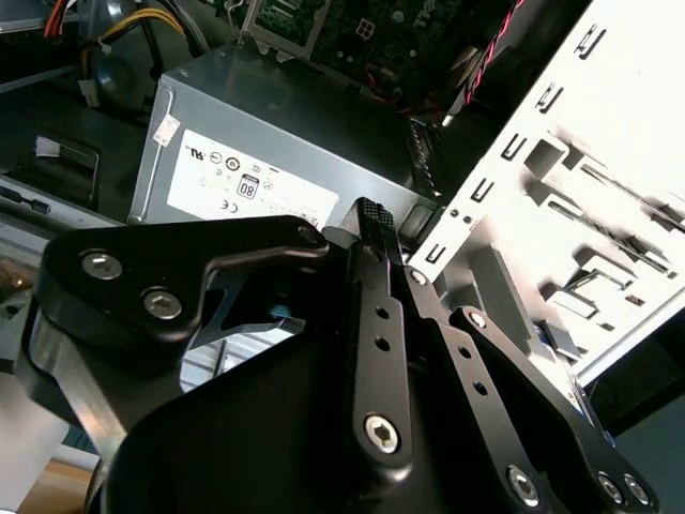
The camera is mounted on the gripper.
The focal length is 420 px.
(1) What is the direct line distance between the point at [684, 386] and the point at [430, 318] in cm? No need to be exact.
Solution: 206 cm
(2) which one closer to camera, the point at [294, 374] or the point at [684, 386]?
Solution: the point at [294, 374]
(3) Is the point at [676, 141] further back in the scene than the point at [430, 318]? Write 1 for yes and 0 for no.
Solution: 1
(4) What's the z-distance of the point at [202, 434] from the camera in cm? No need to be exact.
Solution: 6 cm
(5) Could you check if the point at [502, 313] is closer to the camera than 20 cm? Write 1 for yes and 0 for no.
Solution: 0
